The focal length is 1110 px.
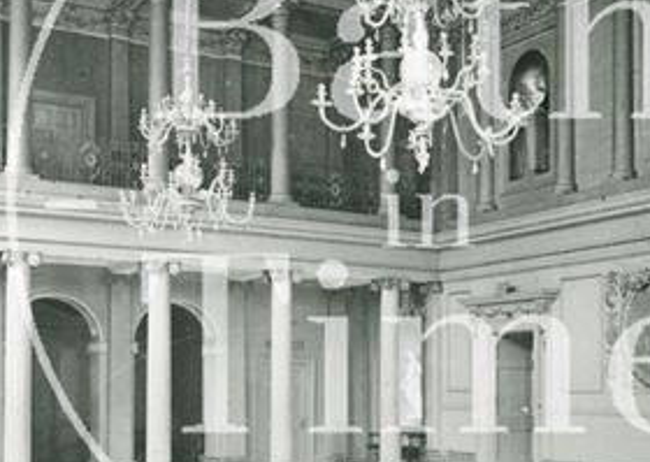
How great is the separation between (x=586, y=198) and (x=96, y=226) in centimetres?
578

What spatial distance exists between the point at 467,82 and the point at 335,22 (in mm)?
8535

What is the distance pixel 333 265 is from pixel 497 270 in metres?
2.19

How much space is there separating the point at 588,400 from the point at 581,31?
4.50 meters

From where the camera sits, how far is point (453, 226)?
609 inches

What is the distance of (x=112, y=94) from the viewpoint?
15.3 m

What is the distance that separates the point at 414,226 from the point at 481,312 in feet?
5.43

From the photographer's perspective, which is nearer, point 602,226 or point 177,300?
point 602,226

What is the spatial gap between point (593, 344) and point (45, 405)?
24.7 ft

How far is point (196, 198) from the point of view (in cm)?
1237

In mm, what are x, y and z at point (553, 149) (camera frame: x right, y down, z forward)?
(2898, -1030, 13820)

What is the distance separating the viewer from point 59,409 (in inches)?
610

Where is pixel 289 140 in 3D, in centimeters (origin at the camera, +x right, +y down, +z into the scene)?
(-49, -127, 1565)

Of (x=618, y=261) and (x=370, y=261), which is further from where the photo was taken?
(x=370, y=261)

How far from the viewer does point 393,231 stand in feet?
49.9

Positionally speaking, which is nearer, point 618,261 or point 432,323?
point 618,261

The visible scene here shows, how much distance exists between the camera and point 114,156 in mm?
14990

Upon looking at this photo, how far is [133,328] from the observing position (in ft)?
50.1

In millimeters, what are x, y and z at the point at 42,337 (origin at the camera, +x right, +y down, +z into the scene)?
(-3827, 1462, 15531)

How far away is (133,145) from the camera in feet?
48.5

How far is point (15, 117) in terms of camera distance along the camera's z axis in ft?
42.2
